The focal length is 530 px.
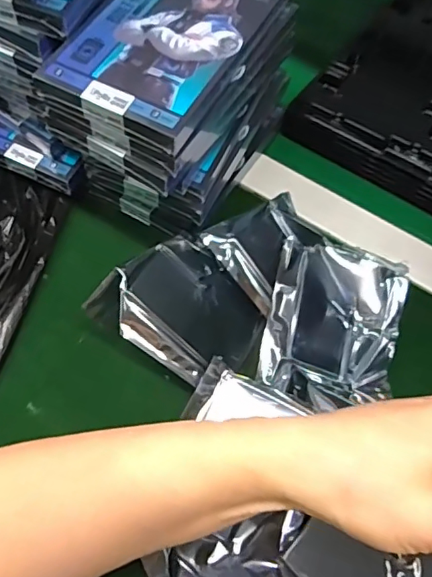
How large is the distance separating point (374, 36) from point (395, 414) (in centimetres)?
43.8

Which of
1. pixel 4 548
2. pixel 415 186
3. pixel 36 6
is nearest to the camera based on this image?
pixel 4 548

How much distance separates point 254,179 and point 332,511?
1.010 feet

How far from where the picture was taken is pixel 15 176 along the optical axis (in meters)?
0.425

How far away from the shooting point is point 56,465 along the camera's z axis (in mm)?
241

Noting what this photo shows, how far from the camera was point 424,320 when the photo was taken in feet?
1.322

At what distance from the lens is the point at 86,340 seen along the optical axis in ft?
1.222

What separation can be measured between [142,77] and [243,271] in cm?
13.7

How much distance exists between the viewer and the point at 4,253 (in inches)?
15.56

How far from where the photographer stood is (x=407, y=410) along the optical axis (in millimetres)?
217

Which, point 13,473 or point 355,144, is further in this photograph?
point 355,144

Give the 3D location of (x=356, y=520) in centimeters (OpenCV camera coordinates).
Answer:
(5.5, 9.1, 20.7)

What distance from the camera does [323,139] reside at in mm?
474

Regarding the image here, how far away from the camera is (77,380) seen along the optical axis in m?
0.357

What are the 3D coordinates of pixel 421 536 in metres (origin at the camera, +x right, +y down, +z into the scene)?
(0.077, 0.094, 0.201)

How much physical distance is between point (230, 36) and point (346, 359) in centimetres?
22.4

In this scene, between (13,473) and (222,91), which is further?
(222,91)

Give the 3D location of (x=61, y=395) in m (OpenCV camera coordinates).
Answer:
(-0.105, 0.073, 0.350)

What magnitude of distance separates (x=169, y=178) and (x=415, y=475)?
20.8 centimetres

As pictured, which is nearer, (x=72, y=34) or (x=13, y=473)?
(x=13, y=473)

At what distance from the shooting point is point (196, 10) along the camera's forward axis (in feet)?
1.133

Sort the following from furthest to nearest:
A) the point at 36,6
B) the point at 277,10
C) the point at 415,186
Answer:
1. the point at 415,186
2. the point at 277,10
3. the point at 36,6

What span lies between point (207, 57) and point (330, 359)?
8.32 inches
